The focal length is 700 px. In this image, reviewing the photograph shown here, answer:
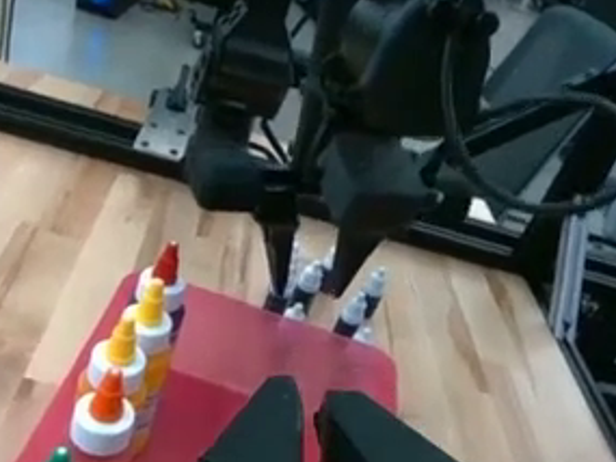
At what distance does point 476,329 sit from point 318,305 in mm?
162

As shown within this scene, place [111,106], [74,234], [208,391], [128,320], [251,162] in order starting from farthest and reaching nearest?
[111,106] → [74,234] → [208,391] → [251,162] → [128,320]

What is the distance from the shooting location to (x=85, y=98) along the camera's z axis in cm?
79.2

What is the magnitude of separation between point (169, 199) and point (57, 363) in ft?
0.855

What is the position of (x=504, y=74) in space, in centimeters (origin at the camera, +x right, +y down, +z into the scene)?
(46.1, -36.8, 173.6)

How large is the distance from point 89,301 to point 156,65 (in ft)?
10.015

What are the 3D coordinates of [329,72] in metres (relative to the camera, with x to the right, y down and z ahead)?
(0.011, -0.091, 0.417)

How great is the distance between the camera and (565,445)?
55.4cm

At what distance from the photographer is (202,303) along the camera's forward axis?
1.500ft

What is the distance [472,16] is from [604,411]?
0.404m

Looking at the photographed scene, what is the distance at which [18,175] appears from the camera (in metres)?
0.625

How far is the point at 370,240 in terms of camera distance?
0.479 meters

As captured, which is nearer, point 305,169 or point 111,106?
point 305,169

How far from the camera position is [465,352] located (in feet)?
2.034

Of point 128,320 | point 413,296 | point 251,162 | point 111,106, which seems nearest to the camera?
point 128,320

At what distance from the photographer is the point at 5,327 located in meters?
0.459

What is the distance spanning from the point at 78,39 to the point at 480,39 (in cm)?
331.6

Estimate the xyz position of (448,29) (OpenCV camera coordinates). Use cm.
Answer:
(6.6, -9.6, 35.0)

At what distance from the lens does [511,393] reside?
0.591m

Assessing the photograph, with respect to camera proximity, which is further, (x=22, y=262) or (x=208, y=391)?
(x=22, y=262)

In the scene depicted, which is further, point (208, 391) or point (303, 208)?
point (303, 208)

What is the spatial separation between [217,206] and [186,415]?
0.140m

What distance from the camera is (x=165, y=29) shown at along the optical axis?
12.900ft
